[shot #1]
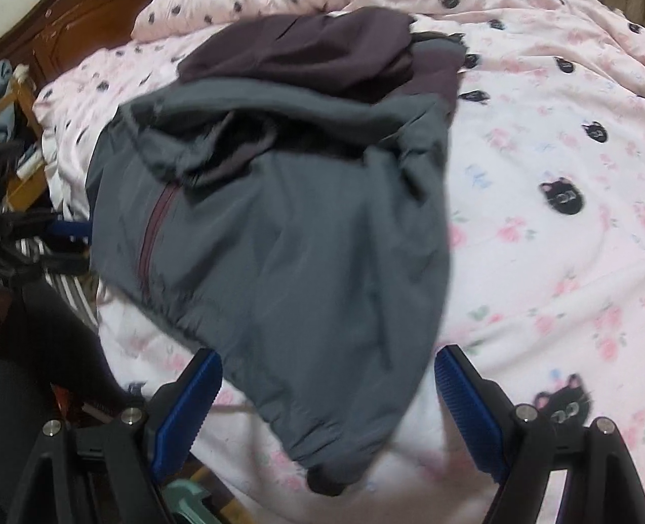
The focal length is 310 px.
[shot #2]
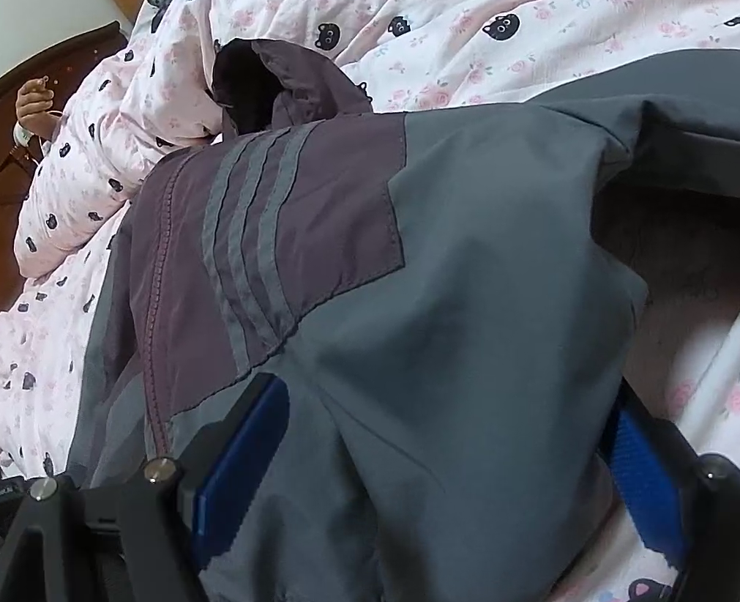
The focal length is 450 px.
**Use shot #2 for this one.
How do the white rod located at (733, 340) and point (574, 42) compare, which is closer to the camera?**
the white rod located at (733, 340)

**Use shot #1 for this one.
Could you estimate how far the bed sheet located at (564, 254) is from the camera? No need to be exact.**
roughly 13 cm

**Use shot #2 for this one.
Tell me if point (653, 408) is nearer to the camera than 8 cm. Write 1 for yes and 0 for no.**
0

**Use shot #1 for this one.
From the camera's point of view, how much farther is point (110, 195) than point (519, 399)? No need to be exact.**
roughly 12 cm

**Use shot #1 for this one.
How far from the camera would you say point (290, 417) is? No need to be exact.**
roughly 11 cm

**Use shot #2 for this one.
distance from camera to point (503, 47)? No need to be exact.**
roughly 31 cm

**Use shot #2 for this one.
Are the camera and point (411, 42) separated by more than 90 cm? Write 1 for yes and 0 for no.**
0

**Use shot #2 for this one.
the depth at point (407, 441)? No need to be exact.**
roughly 12 cm

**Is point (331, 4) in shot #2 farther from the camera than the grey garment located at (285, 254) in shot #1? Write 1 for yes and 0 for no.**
1

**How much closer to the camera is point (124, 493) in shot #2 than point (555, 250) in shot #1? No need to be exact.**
6 cm

